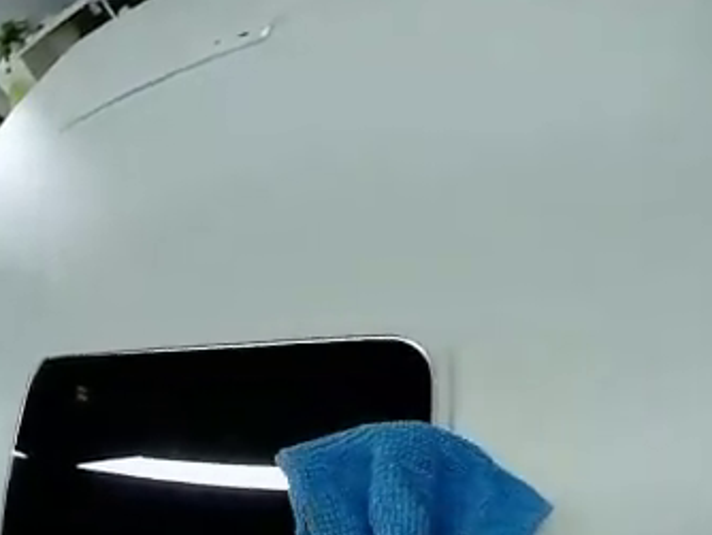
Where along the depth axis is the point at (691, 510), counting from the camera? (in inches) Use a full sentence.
The distance between the lens and the point at (691, 510) is 4.0 inches.

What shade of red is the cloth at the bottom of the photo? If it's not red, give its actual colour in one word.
Blue

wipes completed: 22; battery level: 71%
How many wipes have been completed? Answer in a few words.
22 wipes

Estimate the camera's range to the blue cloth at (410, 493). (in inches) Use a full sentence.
The blue cloth at (410, 493) appears at a camera distance of 4.0 inches.

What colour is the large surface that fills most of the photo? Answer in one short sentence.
The surface is white.

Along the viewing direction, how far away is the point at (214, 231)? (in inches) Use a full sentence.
The point at (214, 231) sits 9.1 inches from the camera.

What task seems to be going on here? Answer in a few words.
Wiping a dark, shiny screen

